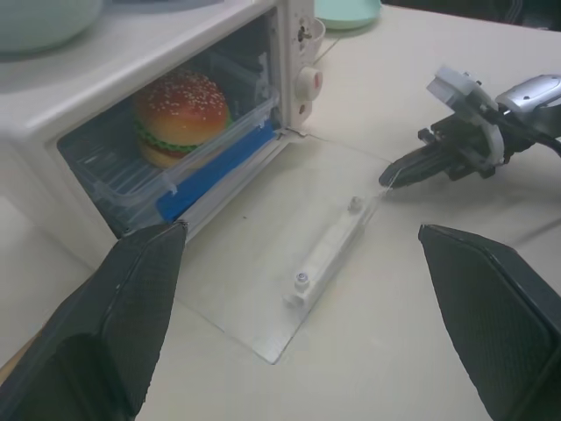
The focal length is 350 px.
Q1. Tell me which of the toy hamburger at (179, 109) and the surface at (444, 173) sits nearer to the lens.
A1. the toy hamburger at (179, 109)

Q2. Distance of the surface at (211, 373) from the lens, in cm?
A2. 26.0 cm

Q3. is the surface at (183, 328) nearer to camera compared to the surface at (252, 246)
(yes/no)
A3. yes

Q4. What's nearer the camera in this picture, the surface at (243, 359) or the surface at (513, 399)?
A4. the surface at (513, 399)

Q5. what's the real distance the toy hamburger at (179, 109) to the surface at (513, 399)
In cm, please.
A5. 28.5 cm

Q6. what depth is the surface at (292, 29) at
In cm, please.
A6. 30.4 cm

